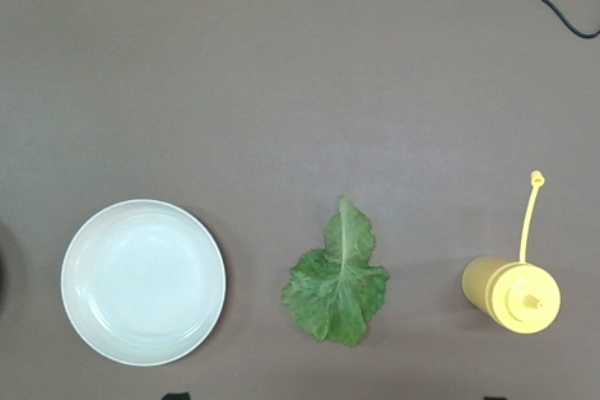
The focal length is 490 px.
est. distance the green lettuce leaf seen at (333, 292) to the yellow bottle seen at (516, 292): 231 mm
